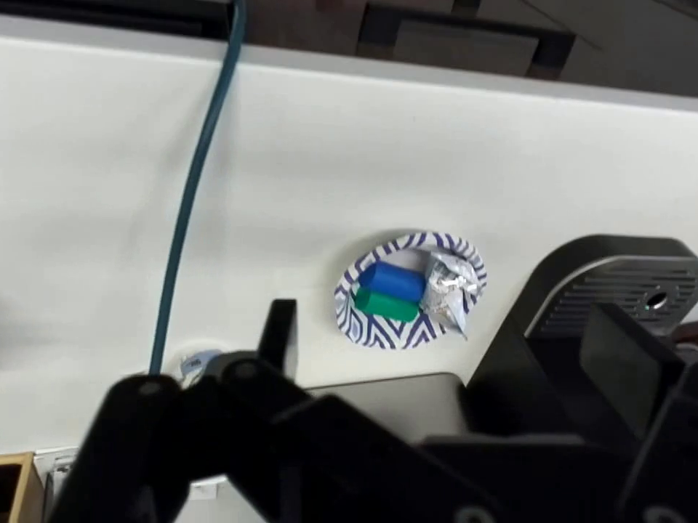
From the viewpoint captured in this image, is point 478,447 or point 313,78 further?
point 313,78

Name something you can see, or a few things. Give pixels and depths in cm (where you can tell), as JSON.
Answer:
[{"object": "patterned dish", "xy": [371, 335], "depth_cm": 53.9}, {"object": "cup", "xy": [197, 365]}]

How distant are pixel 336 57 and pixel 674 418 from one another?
14.92 inches

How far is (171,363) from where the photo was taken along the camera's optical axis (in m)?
0.548

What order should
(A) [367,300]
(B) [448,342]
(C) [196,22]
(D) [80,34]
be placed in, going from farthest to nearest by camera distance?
(B) [448,342] > (A) [367,300] > (C) [196,22] > (D) [80,34]

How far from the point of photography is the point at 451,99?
16.54 inches

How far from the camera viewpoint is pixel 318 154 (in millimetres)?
426

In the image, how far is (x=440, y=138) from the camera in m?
0.439

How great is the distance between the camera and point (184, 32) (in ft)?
1.375

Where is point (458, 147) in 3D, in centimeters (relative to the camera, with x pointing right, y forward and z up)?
(9.1, 44.9, 9.5)

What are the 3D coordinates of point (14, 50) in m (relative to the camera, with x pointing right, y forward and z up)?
(-0.215, 0.339, 0.136)

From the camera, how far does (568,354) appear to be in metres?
0.578

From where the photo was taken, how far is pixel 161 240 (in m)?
0.448

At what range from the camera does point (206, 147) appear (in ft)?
1.191

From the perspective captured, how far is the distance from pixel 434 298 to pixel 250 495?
1.332ft

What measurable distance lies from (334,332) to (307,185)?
0.188 metres

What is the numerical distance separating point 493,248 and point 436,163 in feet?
0.416

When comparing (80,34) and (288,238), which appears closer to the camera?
(80,34)
